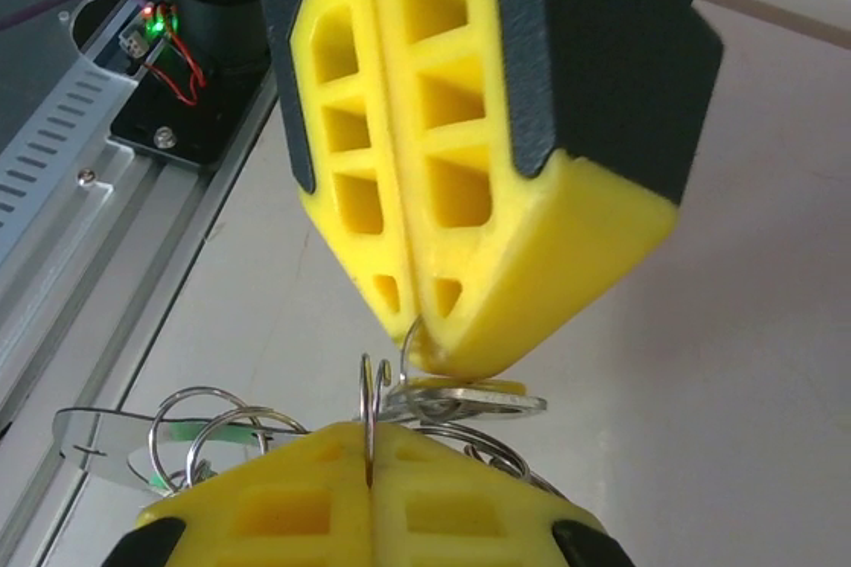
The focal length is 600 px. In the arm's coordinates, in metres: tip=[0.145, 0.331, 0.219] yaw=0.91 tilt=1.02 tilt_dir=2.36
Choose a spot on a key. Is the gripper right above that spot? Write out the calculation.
Key: at (474, 401)
Where the gripper would land: (278, 545)
Offset right in the picture ≈ 0.015 m
Offset up in the picture ≈ 0.008 m
Picture right, in the arm's axes = (cos(yaw), sin(yaw)) = (cos(0.91), sin(0.91)) = (0.614, 0.790)
Picture up, in the arm's axes = (-sin(yaw), cos(yaw)) = (-0.790, 0.614)
Move = offset right · picture right + offset up · picture up = 0.015 · (0.614, 0.790) + 0.008 · (-0.790, 0.614) = (0.003, 0.017) m
New position = tip + move = (0.145, 0.331) + (0.003, 0.017) = (0.148, 0.348) m
Length of the move = √(0.003² + 0.017²) = 0.017 m
Lined up (within 0.02 m)? 0.017 < 0.02, so yes
